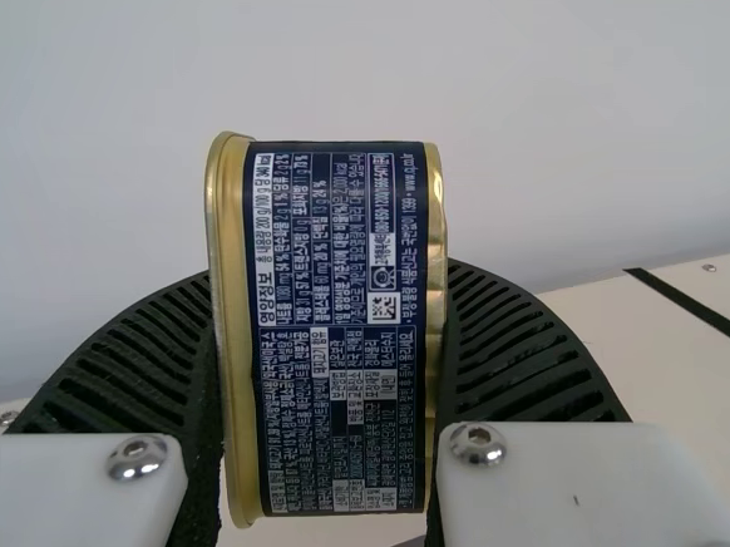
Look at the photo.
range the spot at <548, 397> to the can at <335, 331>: 4.2 centimeters
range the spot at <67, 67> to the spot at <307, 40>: 17.5 centimeters
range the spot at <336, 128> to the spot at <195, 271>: 17.7 centimeters
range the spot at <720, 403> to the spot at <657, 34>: 35.0 centimeters
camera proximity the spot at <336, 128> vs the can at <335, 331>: the can at <335, 331>
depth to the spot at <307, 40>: 38.7 centimeters
